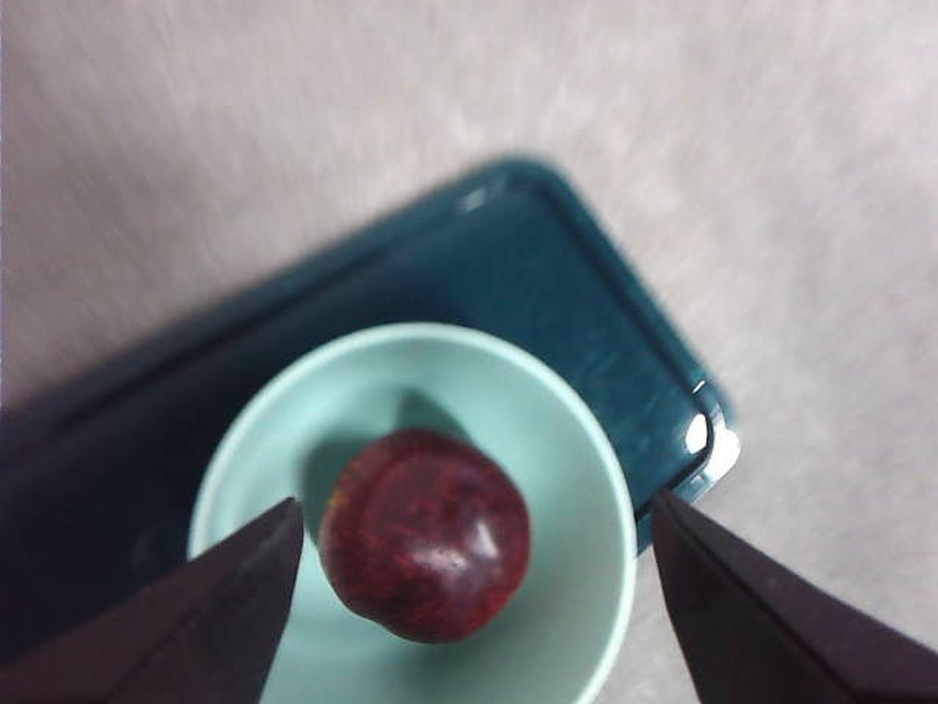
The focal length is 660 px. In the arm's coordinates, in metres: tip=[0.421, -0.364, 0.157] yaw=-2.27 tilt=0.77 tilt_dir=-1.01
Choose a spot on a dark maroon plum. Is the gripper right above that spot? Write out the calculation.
Dark maroon plum: at (425, 528)
Spot straight below the gripper: (420, 542)
Error right in the image: about 0.002 m
Error up in the image: about 0.004 m
Image right, in the arm's axes = (cos(yaw), sin(yaw)) = (cos(-2.27), sin(-2.27)) = (-0.644, -0.765)
Image up, in the arm's axes = (-sin(yaw), cos(yaw)) = (0.765, -0.644)
Move = error right * image right + error up * image up = 0.002 * (-0.644, -0.765) + 0.004 * (0.765, -0.644) = (0.002, -0.004) m
Target = tip + move = (0.421, -0.364) + (0.002, -0.004) = (0.423, -0.368) m
Distance to move = sqrt(0.002^2 + (-0.004)^2) = 0.004 m
Lined up (within 0.02 m)? 0.004 < 0.02, so yes
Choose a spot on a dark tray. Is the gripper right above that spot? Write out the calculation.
Dark tray: at (500, 255)
Spot straight below the gripper: (420, 542)
Error right in the image: about 0.042 m
Error up in the image: about 0.122 m
Image right, in the arm's axes = (cos(yaw), sin(yaw)) = (cos(-2.27), sin(-2.27)) = (-0.644, -0.765)
Image up, in the arm's axes = (-sin(yaw), cos(yaw)) = (0.765, -0.644)
Move = error right * image right + error up * image up = 0.042 * (-0.644, -0.765) + 0.122 * (0.765, -0.644) = (0.066, -0.111) m
Target = tip + move = (0.421, -0.364) + (0.066, -0.111) = (0.487, -0.475) m
Distance to move = sqrt(0.066^2 + (-0.111)^2) = 0.129 m
Lined up (within 0.02 m)? 0.129 >= 0.02, so no
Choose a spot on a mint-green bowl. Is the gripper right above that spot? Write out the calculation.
Mint-green bowl: at (373, 382)
Spot straight below the gripper: (420, 542)
Error right in the image: about -0.010 m
Error up in the image: about 0.057 m
Image right, in the arm's axes = (cos(yaw), sin(yaw)) = (cos(-2.27), sin(-2.27)) = (-0.644, -0.765)
Image up, in the arm's axes = (-sin(yaw), cos(yaw)) = (0.765, -0.644)
Move = error right * image right + error up * image up = -0.010 * (-0.644, -0.765) + 0.057 * (0.765, -0.644) = (0.050, -0.029) m
Target = tip + move = (0.421, -0.364) + (0.050, -0.029) = (0.471, -0.393) m
Distance to move = sqrt(0.050^2 + (-0.029)^2) = 0.058 m
Lined up (within 0.02 m)? 0.058 >= 0.02, so no
